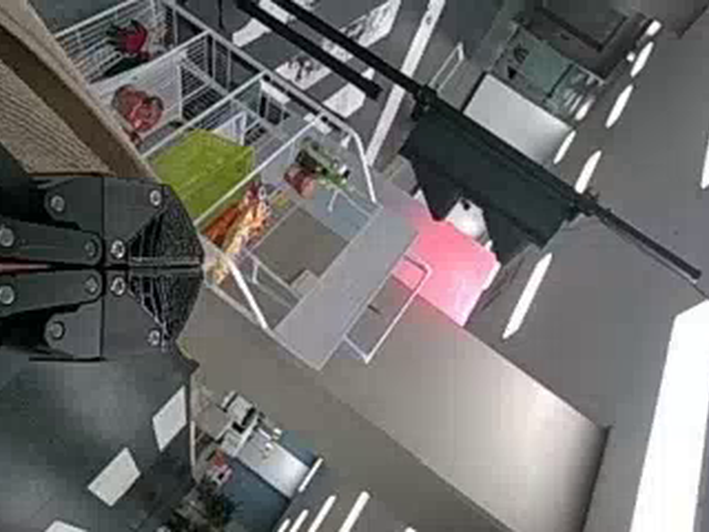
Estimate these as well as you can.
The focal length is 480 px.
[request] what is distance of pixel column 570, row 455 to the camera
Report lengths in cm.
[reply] 209.7 cm, roughly.
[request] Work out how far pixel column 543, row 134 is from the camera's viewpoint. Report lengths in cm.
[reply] Estimated at 1061.9 cm.
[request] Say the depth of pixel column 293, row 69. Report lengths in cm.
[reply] About 340.9 cm.
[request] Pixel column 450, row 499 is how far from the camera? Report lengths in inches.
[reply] About 78.4 in.
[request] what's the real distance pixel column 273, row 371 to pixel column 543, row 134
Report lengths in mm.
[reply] About 10231 mm apart.
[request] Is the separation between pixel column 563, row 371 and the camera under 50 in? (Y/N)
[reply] N
